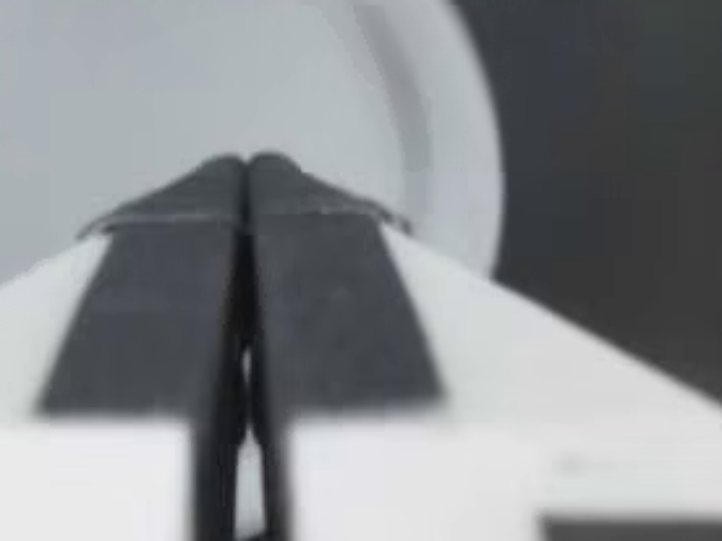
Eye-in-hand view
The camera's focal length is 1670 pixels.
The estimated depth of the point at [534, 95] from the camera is 0.539 m.
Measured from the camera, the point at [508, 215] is 0.518 m away.
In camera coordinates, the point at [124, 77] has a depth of 0.498 m.
